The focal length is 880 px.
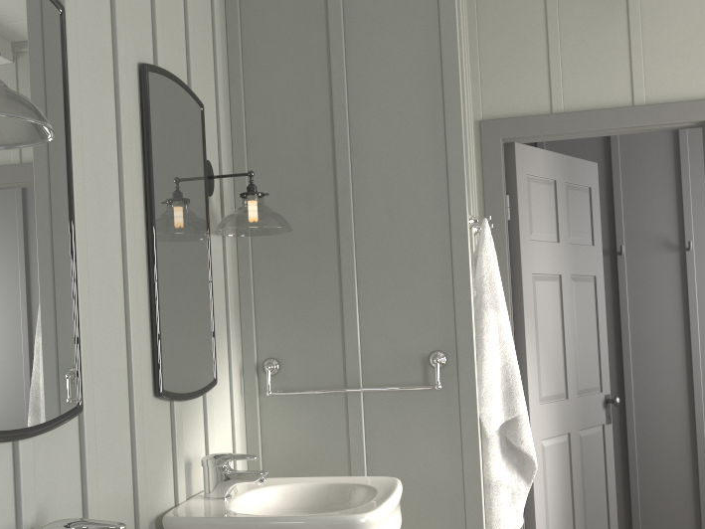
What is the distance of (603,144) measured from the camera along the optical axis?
500cm

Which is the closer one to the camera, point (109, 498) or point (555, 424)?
point (109, 498)

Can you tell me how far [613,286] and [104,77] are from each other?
3.59m

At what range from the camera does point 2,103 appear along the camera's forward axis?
3.93 ft

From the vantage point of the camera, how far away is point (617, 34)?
12.3 ft

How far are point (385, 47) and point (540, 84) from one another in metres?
1.15

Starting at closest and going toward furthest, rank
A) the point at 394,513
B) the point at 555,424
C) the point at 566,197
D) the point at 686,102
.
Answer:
1. the point at 394,513
2. the point at 686,102
3. the point at 555,424
4. the point at 566,197

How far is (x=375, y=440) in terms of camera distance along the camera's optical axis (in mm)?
2790

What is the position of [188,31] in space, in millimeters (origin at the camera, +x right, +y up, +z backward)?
(-472, 670, -2570)

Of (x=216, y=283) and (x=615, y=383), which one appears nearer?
(x=216, y=283)

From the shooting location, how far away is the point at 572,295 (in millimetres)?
4141

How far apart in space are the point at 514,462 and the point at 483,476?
13 centimetres

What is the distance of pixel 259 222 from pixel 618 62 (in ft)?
6.45

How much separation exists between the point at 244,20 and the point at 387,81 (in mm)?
530

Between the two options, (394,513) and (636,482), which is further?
(636,482)

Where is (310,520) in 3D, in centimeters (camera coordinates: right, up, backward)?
(-10, -59, -200)

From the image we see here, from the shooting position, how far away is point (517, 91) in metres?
3.80

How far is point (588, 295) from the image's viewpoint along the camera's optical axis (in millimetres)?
4258

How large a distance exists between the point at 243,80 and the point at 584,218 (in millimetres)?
2036

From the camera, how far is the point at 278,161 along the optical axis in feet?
9.55

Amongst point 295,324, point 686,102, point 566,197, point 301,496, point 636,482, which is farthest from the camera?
point 636,482

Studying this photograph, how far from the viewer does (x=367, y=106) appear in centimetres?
287

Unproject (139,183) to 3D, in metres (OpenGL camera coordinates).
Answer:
(-0.52, 0.20, -2.17)
